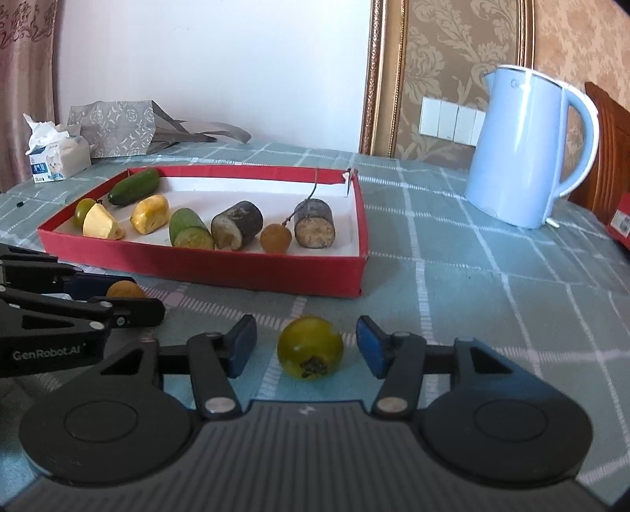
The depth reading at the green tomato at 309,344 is 5.3 inches.
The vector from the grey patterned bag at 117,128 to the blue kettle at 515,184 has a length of 29.5 inches.
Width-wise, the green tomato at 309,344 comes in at 1.3 inches.
